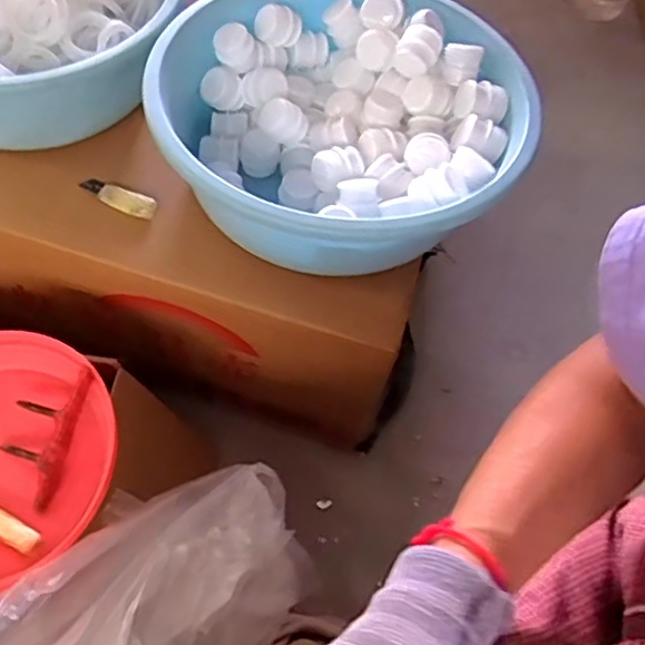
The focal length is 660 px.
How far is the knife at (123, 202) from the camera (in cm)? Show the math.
Edges: (79, 185), (156, 210)
Real size parallel to the image plane ≈ 8.9 cm
Apparent size = √((156 - 79)² + (210 - 185)²) = 81 px
Distance from the camera = focal length × real size / apparent size = 660 × 8.9 / 81 = 72.5 cm
